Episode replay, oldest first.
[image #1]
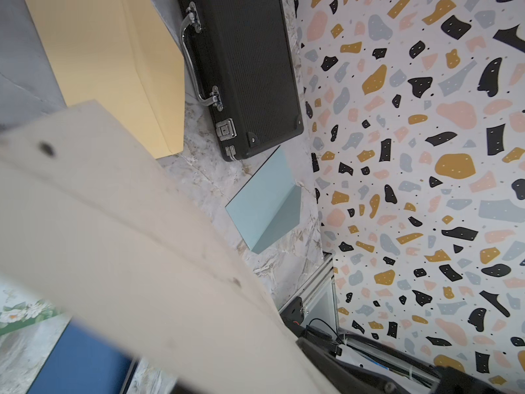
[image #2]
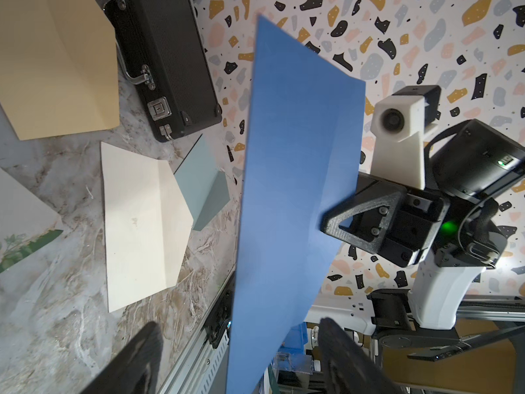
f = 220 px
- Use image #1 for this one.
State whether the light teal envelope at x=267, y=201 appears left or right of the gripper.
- Right
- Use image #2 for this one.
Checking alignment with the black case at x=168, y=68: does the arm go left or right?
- Left
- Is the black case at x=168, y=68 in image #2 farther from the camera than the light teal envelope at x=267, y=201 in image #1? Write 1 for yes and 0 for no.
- 0
